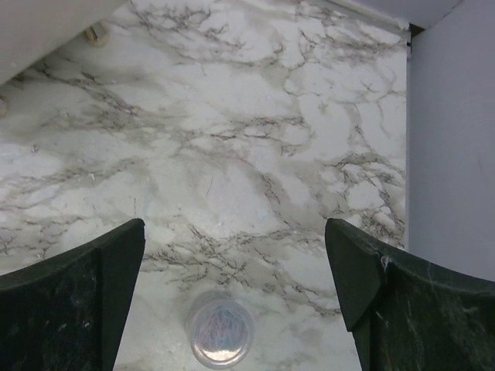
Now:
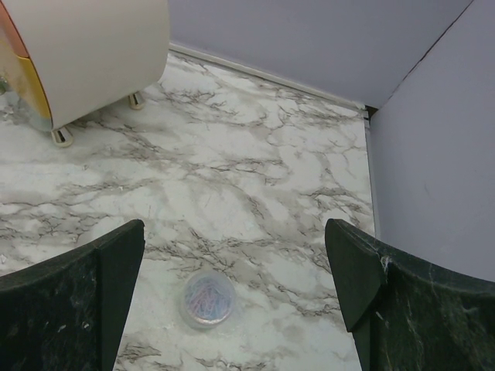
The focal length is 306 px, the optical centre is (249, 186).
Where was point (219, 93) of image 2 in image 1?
[217, 12]
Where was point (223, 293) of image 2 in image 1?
[236, 315]
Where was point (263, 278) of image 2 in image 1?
[279, 279]
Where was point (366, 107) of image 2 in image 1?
[411, 26]
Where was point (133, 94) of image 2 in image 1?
[88, 23]
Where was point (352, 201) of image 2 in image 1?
[383, 169]
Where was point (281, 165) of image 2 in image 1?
[301, 125]
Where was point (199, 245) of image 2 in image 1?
[202, 246]
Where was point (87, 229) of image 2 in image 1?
[54, 240]
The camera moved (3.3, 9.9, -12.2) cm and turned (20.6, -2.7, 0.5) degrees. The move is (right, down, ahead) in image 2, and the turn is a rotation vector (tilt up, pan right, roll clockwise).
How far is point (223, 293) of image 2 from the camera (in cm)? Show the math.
In image 1: (236, 315)
Lens distortion: small
With the camera's turn undone = (236, 315) rotated by (-20.6, 2.7, -0.5) degrees = (251, 476)
Shift in y = 476 - 293 = 183 px
Pixels from centre = 476 - 186 = 290 px
Depth = (focal length * move down - pixels from centre * move ahead) / shift = (306 * 9.9 - 290 * (-12.2)) / 183 = (3029.4 - (-3538)) / 183 = 6567.4 / 183 = 35.9 cm
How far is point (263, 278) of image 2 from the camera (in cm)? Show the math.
In image 1: (279, 279)
Lens distortion: small
With the camera's turn undone = (279, 279) rotated by (-20.6, 2.7, -0.5) degrees = (303, 422)
Shift in y = 422 - 278 = 144 px
Pixels from centre = 422 - 186 = 236 px
Depth = (focal length * move down - pixels from centre * move ahead) / shift = (306 * 9.9 - 236 * (-12.2)) / 144 = (3029.4 - (-2879.2)) / 144 = 5908.6 / 144 = 41.0 cm
